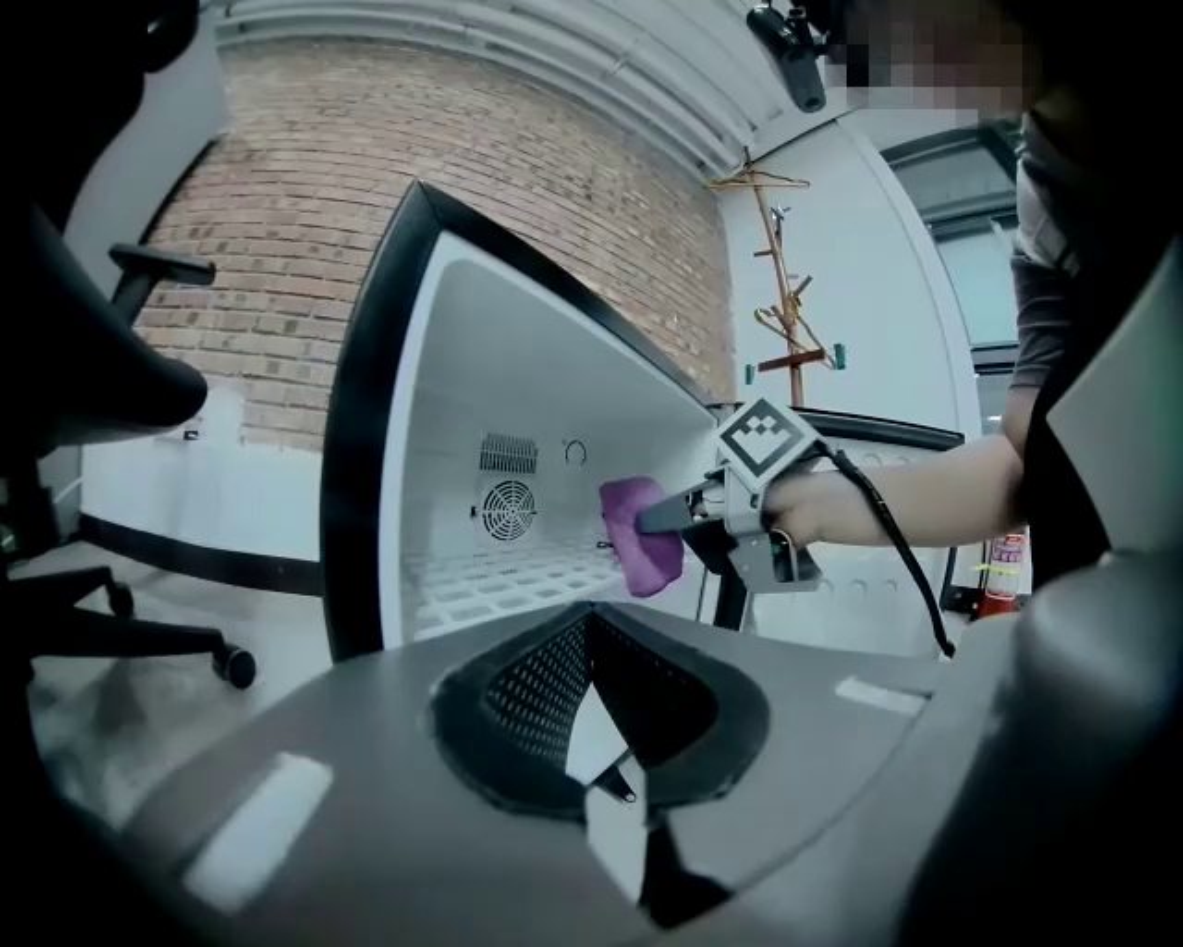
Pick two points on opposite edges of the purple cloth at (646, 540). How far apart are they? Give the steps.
Physical size ≈ 13.1 cm
Opposite edges: (624, 480), (663, 588)
Apparent size = √((663 − 624)² + (588 − 480)²) = 115 px
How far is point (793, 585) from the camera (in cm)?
17.9
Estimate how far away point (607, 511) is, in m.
0.336
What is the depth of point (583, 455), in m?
0.469
